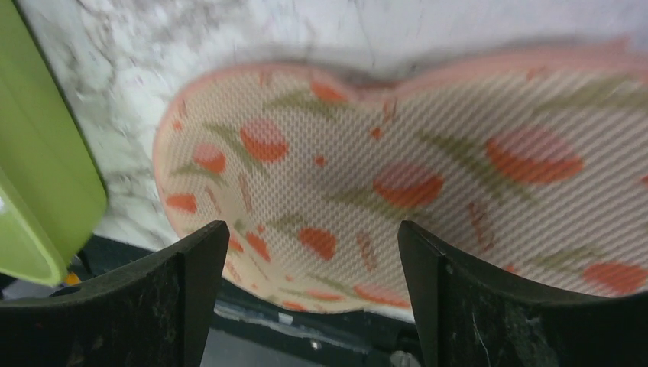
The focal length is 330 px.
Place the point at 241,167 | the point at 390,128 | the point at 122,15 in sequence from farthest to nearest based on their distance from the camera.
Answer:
the point at 122,15
the point at 241,167
the point at 390,128

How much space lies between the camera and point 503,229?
0.134 metres

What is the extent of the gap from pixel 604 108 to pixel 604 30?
2.07 inches

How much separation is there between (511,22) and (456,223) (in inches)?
3.54

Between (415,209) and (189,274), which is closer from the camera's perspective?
(189,274)

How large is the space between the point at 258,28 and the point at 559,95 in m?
0.147

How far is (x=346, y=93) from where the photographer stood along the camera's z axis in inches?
5.61

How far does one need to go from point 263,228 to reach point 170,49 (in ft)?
0.419

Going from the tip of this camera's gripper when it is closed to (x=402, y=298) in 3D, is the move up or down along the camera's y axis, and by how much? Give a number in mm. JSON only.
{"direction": "down", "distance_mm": 40}

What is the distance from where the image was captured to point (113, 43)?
220mm

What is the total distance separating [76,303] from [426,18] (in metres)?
0.162

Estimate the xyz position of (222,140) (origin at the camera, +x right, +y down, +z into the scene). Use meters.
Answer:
(-0.057, -0.025, 0.183)

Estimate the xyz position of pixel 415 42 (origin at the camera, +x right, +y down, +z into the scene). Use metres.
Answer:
(0.043, -0.069, 0.159)

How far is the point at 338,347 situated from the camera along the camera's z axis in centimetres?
34.1

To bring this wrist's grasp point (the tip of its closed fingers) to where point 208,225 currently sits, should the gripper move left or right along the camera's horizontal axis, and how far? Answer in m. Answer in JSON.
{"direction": "left", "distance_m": 0.040}

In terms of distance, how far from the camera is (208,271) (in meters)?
0.122

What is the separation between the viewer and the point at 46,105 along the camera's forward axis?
24.5 centimetres

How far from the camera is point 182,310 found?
0.099 metres

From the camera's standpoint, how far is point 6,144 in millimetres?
217

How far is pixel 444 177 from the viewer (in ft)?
0.435

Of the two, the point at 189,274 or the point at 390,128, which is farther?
the point at 390,128

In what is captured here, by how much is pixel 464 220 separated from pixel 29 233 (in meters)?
0.298

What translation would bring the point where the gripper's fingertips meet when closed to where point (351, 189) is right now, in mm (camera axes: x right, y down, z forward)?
(19, -16, 5)

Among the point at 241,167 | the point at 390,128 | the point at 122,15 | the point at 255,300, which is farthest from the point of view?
the point at 255,300

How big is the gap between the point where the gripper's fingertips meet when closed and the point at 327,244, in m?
0.030

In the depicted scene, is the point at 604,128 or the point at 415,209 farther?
the point at 415,209

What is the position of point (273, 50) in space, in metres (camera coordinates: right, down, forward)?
(-0.030, -0.076, 0.185)
